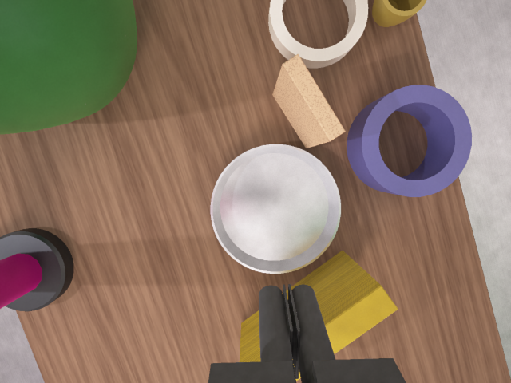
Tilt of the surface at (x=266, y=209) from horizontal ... 0 deg
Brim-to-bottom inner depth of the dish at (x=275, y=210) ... 1.9 cm
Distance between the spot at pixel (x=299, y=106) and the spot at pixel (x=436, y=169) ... 16.3 cm
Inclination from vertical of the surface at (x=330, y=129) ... 90 deg
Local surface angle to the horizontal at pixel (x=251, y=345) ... 90 deg
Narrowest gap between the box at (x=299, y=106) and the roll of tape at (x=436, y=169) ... 3.4 cm
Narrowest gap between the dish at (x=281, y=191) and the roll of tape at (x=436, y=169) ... 2.9 cm
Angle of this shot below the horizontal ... 85 deg
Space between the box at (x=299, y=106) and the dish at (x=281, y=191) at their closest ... 0.6 cm
